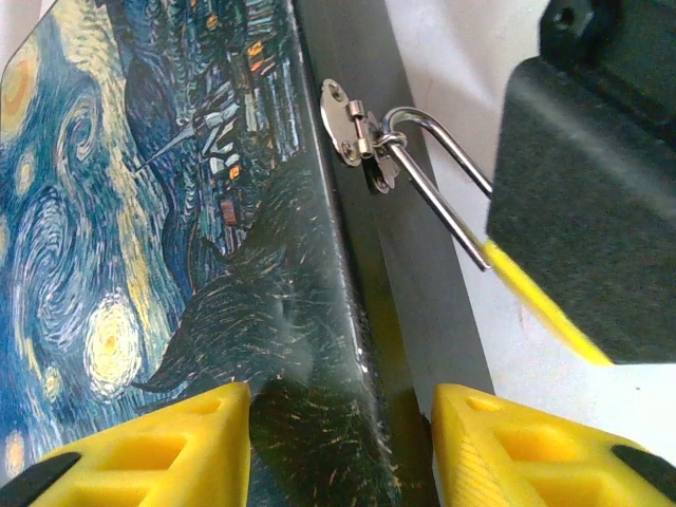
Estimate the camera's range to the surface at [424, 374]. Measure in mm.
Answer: 99 mm
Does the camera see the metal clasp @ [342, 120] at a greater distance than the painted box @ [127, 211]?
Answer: No
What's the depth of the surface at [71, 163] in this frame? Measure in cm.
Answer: 15.9 cm
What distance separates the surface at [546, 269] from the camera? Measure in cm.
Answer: 8.1 cm
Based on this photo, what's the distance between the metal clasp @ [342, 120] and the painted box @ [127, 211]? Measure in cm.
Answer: 8.1 cm
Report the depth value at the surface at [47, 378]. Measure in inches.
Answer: 6.0 in
